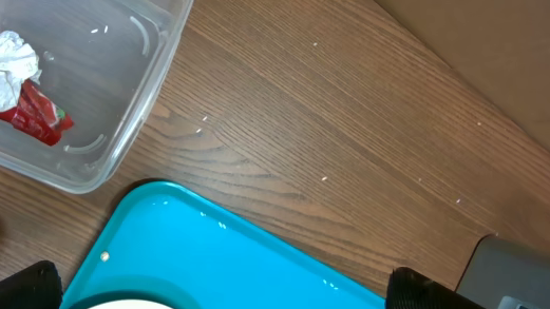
The lateral offset of the red wrapper @ <37, 116> from the gripper fingertips is 16.4 cm left.
